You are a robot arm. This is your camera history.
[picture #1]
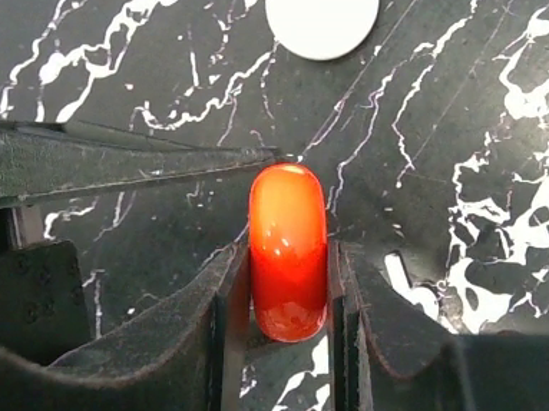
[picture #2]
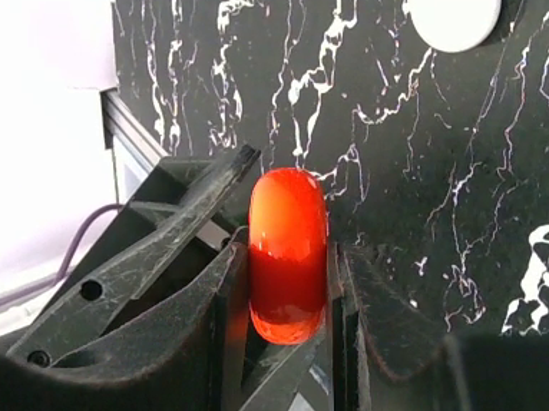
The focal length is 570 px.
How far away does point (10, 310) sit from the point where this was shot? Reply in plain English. The depth is 80.3 cm.
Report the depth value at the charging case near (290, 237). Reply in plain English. The camera is 14.2 cm from the charging case near (290, 237).
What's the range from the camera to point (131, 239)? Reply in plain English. Roughly 23.8 cm.
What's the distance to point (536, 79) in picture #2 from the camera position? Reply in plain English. I'd say 25.9 cm.
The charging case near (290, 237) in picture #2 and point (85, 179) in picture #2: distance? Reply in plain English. 75.5 cm or so.
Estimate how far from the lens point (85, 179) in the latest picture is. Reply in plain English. Estimated at 84.2 cm.
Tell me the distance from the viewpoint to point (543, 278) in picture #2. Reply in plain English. 29.0 cm from the camera.
